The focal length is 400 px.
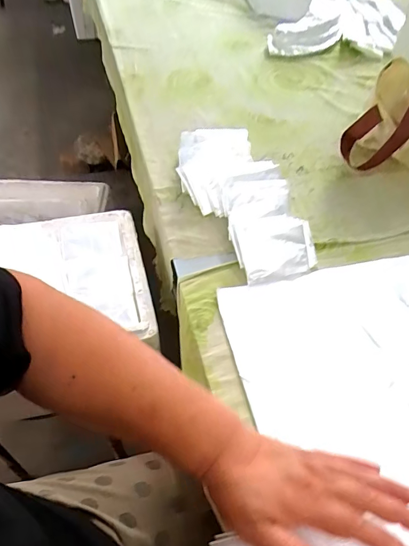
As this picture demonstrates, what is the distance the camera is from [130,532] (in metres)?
0.37

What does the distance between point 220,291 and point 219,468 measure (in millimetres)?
249

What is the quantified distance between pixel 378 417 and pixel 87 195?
44.47 inches

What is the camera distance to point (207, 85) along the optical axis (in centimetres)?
94.1

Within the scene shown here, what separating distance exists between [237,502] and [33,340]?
7.57 inches

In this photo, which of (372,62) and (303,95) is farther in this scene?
(372,62)

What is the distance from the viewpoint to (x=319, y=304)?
0.48 metres

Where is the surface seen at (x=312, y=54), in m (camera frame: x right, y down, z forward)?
(0.236, -0.461, 0.985)

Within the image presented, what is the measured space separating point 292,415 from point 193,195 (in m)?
0.35

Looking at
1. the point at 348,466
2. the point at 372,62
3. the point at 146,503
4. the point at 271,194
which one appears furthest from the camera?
the point at 372,62

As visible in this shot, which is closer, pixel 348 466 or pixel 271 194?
pixel 348 466

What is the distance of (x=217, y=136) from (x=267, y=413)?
0.47 metres

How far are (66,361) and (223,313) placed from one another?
0.23 metres

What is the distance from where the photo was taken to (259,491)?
262 millimetres

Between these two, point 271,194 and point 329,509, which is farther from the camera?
point 271,194

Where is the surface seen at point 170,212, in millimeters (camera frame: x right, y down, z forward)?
(-50, -82, 610)

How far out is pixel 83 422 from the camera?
0.31m

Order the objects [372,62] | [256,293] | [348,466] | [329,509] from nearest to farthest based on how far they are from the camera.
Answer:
[329,509]
[348,466]
[256,293]
[372,62]

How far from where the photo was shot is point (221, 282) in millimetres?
521

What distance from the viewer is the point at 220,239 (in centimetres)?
56.8

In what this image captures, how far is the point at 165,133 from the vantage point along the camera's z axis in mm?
802

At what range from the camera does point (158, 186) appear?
656 mm

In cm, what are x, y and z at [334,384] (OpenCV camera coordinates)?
(14.1, 12.2, 41.3)
